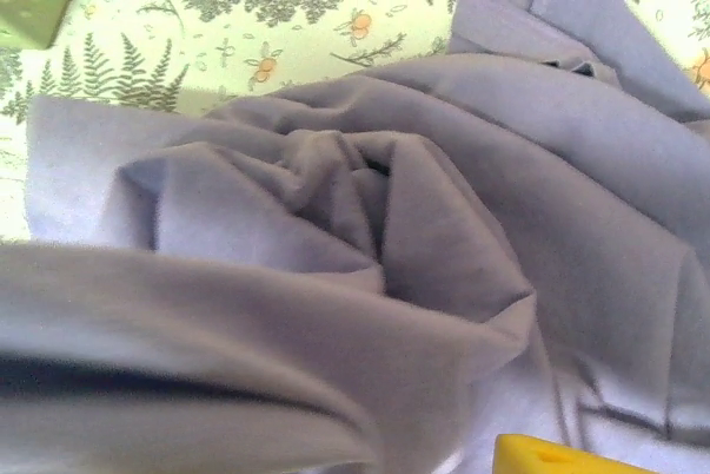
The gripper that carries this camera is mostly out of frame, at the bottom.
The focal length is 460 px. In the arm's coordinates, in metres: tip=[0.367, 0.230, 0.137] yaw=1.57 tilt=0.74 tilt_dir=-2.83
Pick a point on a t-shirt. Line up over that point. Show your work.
T-shirt: pixel (471, 212)
Where the gripper would land: (449, 430)
Gap right in the image ≈ 0.017 m
Gap up in the image ≈ 0.076 m
Image right, in the arm's axes = (cos(yaw), sin(yaw)) = (cos(1.57), sin(1.57)) = (0.001, 1.000)
Image up, in the arm's axes = (-sin(yaw), cos(yaw)) = (-1.000, 0.001)
Move = gap right * image right + gap up * image up = 0.017 * (0.001, 1.000) + 0.076 * (-1.000, 0.001) = (-0.076, 0.017) m
Goal = tip + move = (0.367, 0.230) + (-0.076, 0.017) = (0.291, 0.247) m
Length of the move = sqrt((-0.076)^2 + 0.017^2) = 0.078 m
Lined up before the move (within 0.02 m)? 0.078 >= 0.02, so no
